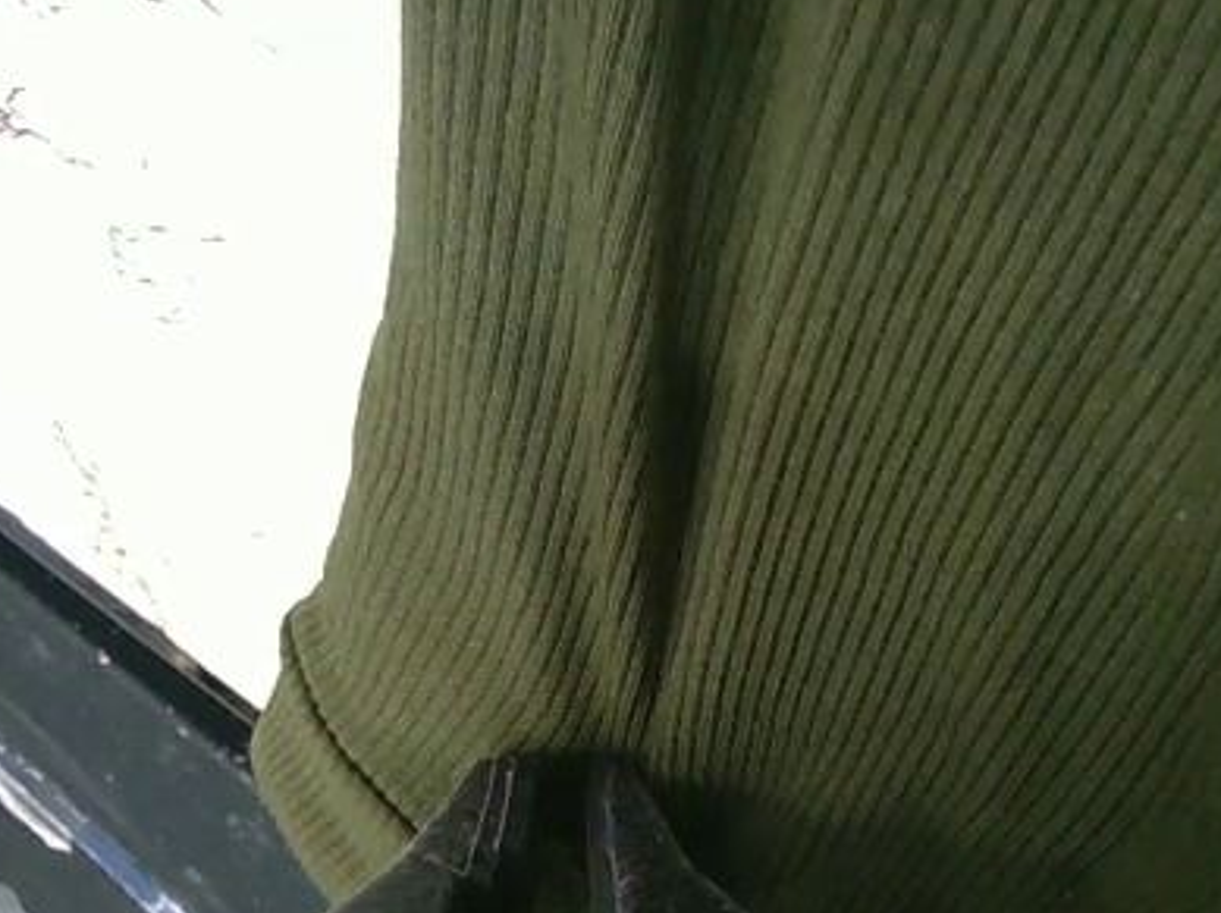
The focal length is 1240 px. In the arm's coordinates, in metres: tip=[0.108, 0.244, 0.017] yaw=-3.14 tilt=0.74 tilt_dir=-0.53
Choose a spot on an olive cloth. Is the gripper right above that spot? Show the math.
Olive cloth: pixel (984, 403)
Going straight down, the gripper lands at: (605, 760)
Error right in the picture ~ 0.044 m
Error up in the picture ~ 0.057 m
Picture right, in the arm's axes = (cos(yaw), sin(yaw)) = (cos(-3.14), sin(-3.14)) = (-1.000, -0.002)
Picture up, in the arm's axes = (-sin(yaw), cos(yaw)) = (0.002, -1.000)
Move = error right * picture right + error up * picture up = 0.044 * (-1.000, -0.002) + 0.057 * (0.002, -1.000) = (-0.044, -0.057) m
Goal = tip + move = (0.108, 0.244) + (-0.044, -0.057) = (0.064, 0.187) m
Distance to move = sqrt((-0.044)**2 + (-0.057)**2) = 0.072 m
Lined up (within 0.02 m)? 0.072 >= 0.02, so no
